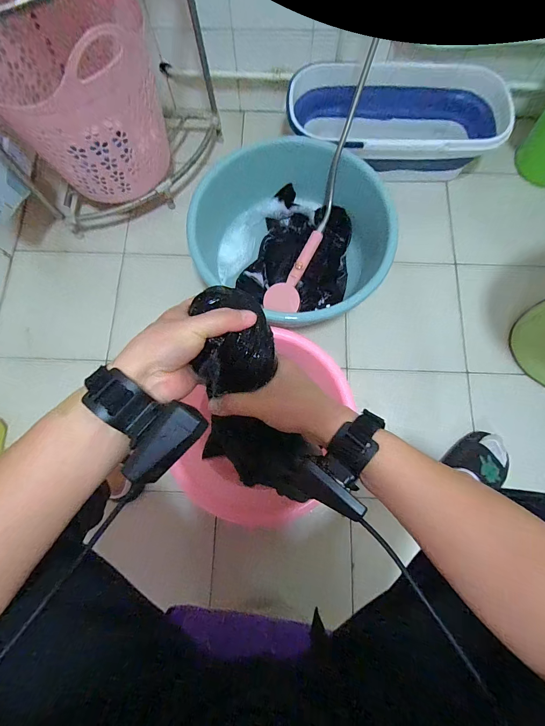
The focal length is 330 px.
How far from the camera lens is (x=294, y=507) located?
0.758 m

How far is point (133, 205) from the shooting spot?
840 mm

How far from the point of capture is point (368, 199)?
74.9 cm

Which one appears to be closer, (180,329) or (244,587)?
(180,329)

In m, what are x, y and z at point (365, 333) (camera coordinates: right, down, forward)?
(0.238, -0.076, 0.832)

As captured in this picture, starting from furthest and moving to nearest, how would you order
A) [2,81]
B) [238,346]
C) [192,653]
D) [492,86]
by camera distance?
[492,86], [2,81], [192,653], [238,346]

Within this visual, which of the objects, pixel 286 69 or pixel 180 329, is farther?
pixel 286 69

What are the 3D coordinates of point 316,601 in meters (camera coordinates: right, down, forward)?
(0.095, 0.517, 0.705)

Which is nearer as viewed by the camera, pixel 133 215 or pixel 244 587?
pixel 244 587

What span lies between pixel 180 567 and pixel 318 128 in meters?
1.182

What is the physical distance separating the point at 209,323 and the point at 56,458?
0.509ft

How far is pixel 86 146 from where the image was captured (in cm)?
63.1

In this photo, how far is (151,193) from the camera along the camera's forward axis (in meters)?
0.835

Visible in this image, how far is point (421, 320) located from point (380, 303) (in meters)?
0.118

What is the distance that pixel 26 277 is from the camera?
0.849 m

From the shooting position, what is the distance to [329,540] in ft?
2.401

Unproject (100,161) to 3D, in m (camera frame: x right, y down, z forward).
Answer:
(-0.357, -0.418, 0.675)

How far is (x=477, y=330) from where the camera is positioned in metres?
0.834

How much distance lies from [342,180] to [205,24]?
49.4 centimetres

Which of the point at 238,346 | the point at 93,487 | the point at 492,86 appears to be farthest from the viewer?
the point at 492,86

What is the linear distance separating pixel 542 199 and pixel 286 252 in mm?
751

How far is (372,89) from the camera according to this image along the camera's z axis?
887mm

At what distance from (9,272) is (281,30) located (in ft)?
3.031
